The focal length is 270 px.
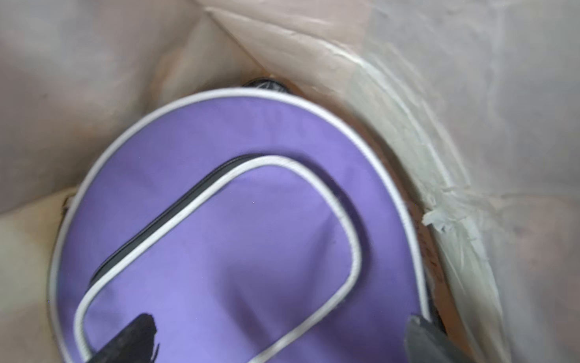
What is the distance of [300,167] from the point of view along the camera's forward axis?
0.134 metres

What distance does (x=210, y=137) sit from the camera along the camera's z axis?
0.473 ft

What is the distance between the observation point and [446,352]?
78 millimetres

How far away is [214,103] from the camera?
142 millimetres

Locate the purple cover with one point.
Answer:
[239,229]

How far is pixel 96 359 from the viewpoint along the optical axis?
2.67 inches

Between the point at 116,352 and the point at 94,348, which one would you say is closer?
the point at 116,352

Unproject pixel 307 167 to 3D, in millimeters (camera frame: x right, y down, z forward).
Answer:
(8, -7, 135)

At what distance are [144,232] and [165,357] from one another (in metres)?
0.069

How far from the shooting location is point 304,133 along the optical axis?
0.133m

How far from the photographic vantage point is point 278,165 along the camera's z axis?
136 mm

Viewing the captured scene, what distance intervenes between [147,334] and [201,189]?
7.1 cm

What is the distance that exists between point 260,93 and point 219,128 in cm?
2.8

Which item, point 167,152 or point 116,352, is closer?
point 116,352

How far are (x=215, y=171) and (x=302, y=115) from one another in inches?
2.13

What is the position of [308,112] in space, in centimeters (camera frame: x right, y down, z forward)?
(0.9, -3.2, 13.1)

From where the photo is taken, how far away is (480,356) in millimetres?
179
